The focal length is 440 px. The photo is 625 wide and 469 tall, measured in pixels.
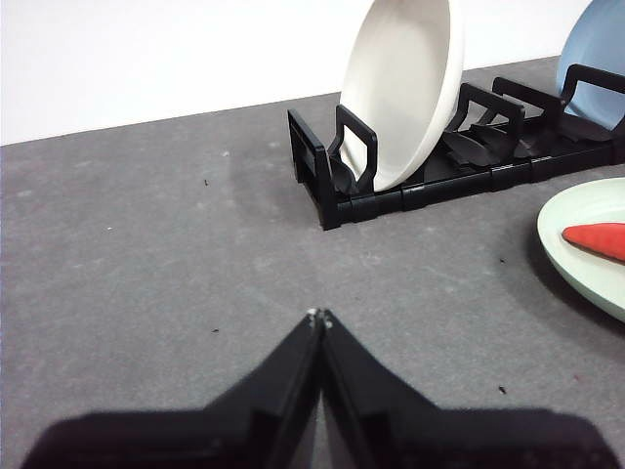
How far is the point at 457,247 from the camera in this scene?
0.364m

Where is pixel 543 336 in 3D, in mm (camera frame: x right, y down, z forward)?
(140, 63, 279)

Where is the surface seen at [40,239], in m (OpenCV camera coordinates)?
(-0.266, 0.004, 0.425)

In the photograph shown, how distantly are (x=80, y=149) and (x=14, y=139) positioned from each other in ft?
0.456

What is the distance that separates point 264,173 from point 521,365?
1.133 ft

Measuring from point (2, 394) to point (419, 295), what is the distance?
0.277 m

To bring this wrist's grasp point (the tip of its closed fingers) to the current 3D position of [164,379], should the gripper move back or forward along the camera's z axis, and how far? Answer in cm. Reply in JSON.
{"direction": "forward", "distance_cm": 14.1}

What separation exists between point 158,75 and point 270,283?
1.619ft

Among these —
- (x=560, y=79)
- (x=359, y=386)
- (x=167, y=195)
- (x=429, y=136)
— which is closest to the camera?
(x=359, y=386)

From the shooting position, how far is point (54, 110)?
67.0 centimetres

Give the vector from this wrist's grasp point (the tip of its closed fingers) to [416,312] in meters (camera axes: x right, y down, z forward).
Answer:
(0.067, 0.026, 0.173)

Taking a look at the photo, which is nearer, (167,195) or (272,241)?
(272,241)

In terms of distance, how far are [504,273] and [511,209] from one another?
97 mm

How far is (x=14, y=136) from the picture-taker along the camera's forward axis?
0.672m

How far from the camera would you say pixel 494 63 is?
0.846 metres

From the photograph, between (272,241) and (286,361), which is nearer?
(286,361)

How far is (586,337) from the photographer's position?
275 mm

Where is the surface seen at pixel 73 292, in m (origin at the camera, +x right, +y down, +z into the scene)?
(-0.194, 0.045, 0.352)

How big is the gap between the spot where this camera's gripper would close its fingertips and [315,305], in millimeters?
188

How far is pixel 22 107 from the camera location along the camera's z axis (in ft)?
2.152

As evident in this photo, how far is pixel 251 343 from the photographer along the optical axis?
293 millimetres

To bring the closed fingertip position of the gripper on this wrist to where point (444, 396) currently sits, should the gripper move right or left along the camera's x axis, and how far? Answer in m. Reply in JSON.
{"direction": "right", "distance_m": 0.070}

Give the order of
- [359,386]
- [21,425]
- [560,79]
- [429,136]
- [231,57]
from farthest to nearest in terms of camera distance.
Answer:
[231,57]
[560,79]
[429,136]
[21,425]
[359,386]

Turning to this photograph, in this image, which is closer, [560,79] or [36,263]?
[36,263]

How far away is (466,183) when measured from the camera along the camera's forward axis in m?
0.426

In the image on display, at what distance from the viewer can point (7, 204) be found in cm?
49.6

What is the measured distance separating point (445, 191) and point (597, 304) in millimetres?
177
